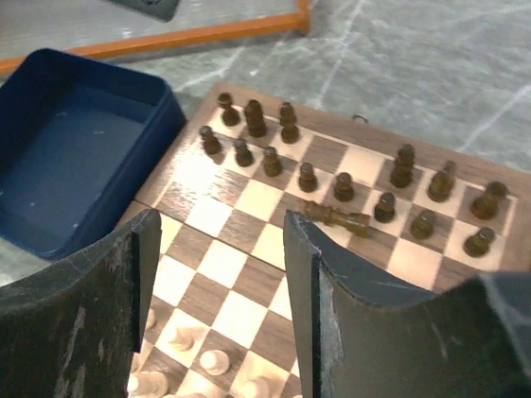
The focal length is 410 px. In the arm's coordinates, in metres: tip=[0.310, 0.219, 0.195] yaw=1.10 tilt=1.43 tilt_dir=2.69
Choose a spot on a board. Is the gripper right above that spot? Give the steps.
Board: pixel (220, 201)
Where the gripper would land: (271, 318)
Gap right in the image ≈ -0.038 m
Gap up in the image ≈ 0.094 m
Image right, in the arm's axes = (cos(yaw), sin(yaw)) = (cos(1.10), sin(1.10)) = (0.454, 0.891)
Image up, in the arm's axes = (-sin(yaw), cos(yaw)) = (-0.891, 0.454)
Move = gap right · image right + gap up · image up = -0.038 · (0.454, 0.891) + 0.094 · (-0.891, 0.454) = (-0.101, 0.009) m
Goal = tip + move = (0.310, 0.219) + (-0.101, 0.009) = (0.209, 0.228) m
Distance to move = √((-0.101)² + 0.009²) = 0.101 m
Lined up (within 0.02 m)? 0.101 ≥ 0.02, so no
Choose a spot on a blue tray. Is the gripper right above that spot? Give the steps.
Blue tray: pixel (42, 170)
Where the gripper would land: (271, 318)
Gap right in the image ≈ -0.232 m
Gap up in the image ≈ 0.161 m
Image right, in the arm's axes = (cos(yaw), sin(yaw)) = (cos(1.10), sin(1.10)) = (0.454, 0.891)
Image up, in the arm's axes = (-sin(yaw), cos(yaw)) = (-0.891, 0.454)
Move = gap right · image right + gap up · image up = -0.232 · (0.454, 0.891) + 0.161 · (-0.891, 0.454) = (-0.249, -0.134) m
Goal = tip + move = (0.310, 0.219) + (-0.249, -0.134) = (0.061, 0.085) m
Distance to move = √((-0.249)² + (-0.134)²) = 0.283 m
Lined up (within 0.02 m)? 0.283 ≥ 0.02, so no
